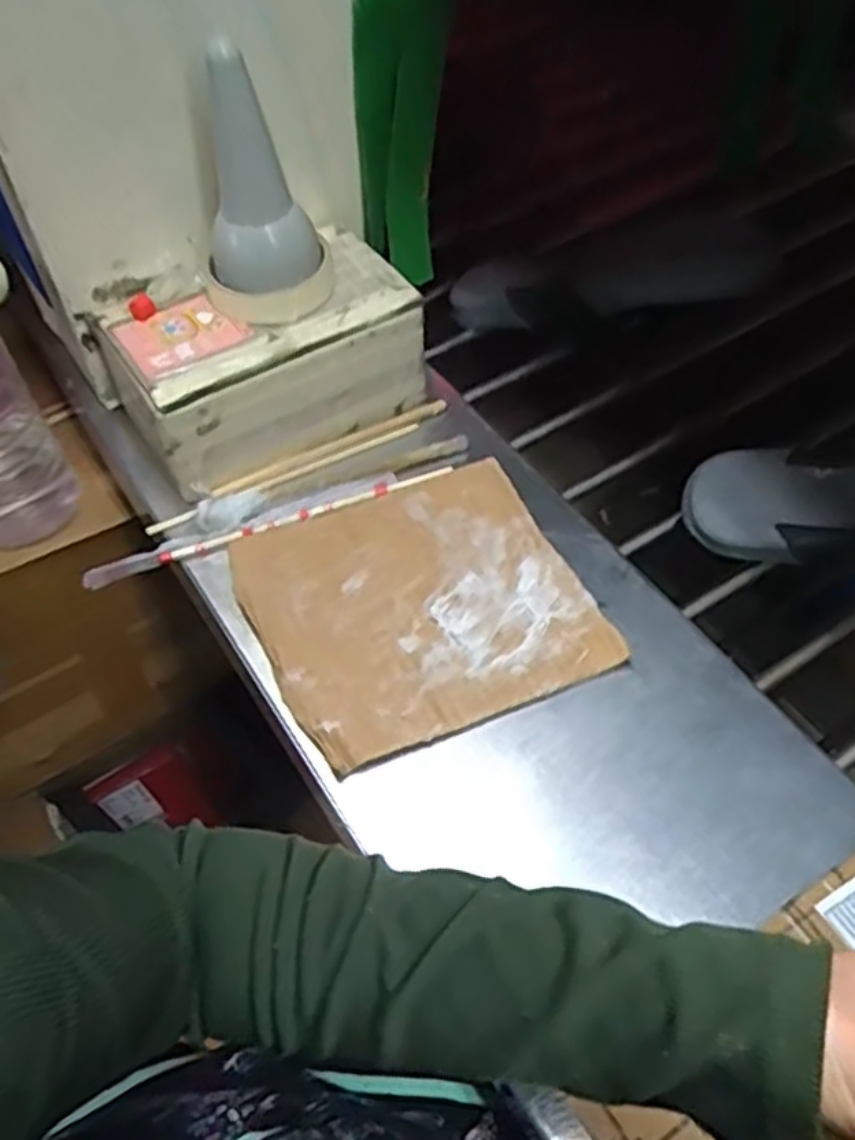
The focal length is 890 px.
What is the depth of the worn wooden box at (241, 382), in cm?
62.0
